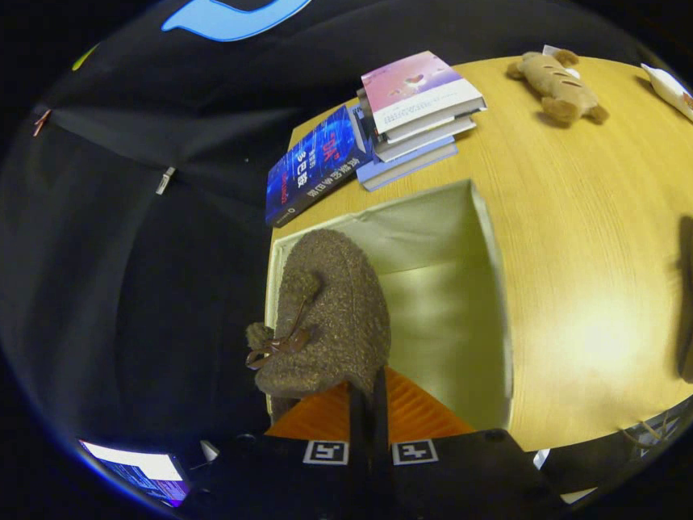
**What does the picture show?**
A gripper with orange fingers holds a fuzzy brown item over an open box on a wooden table, with books and a plush toy nearby.

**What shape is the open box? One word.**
Rectangular

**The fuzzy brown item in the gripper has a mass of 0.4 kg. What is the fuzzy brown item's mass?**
The fuzzy brown item has a mass of 0.4 kg.

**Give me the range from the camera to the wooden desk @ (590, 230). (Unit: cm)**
21.5 centimeters.

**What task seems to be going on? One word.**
Packing

